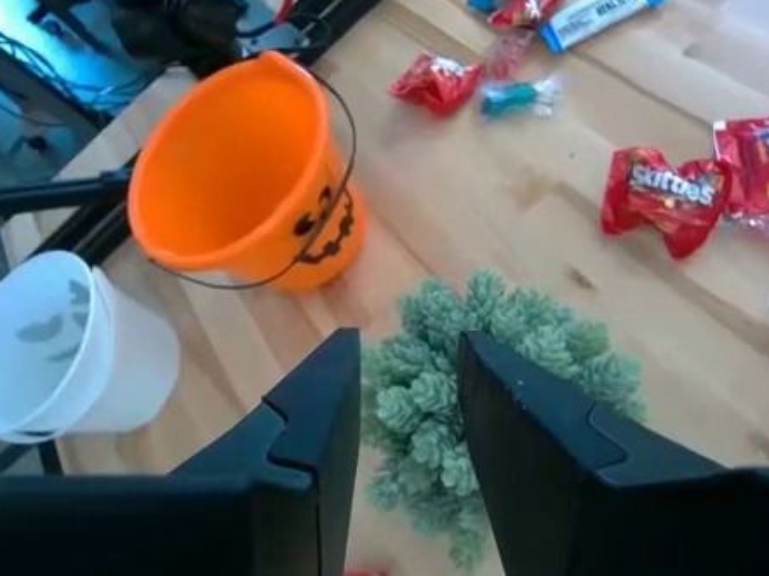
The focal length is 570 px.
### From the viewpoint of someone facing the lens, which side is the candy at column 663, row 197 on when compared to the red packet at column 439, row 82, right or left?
left

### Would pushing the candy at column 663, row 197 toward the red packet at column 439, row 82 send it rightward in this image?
no

